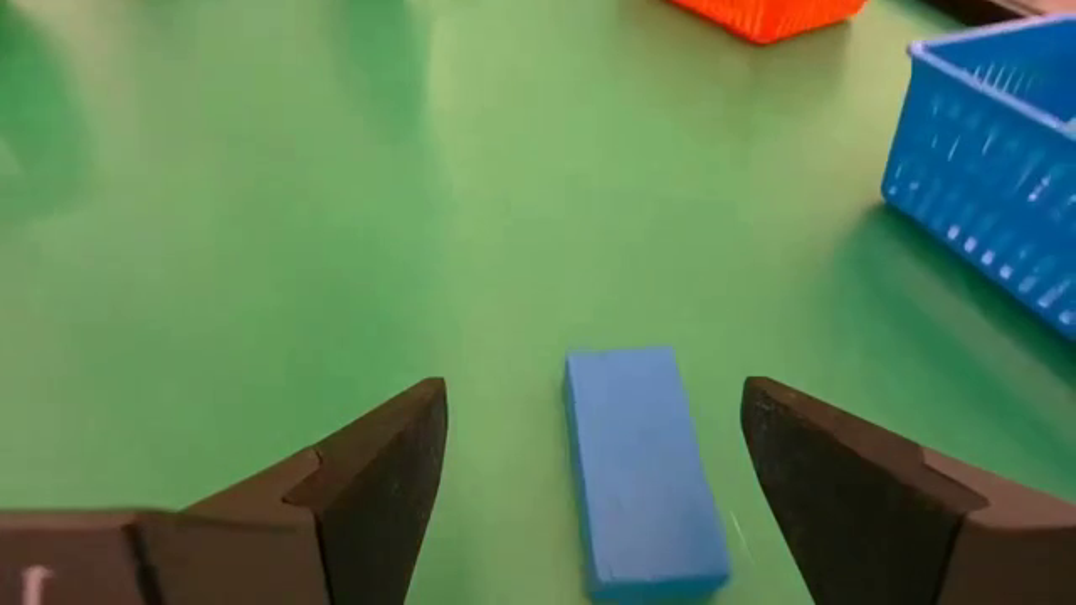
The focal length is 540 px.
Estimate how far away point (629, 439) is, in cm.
13.4
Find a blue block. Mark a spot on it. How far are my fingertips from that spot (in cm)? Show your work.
Where the fingertips would meet: at (592, 397), depth ≈ 10.9 cm
Blue block: at (639, 471), depth ≈ 12.8 cm
Ahead = object depth - fingertip depth = 12.8 - 10.9 = 1.9 cm
Right of the fingertips ≈ 1.3 cm
Down from the fingertips ≈ 2.1 cm
Straight-line distance = √(ahead² + right² + down²) = √(1.9² + 1.3² + 2.1²) = 3.1 cm
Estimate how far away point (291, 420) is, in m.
0.15
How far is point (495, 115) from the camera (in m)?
0.26
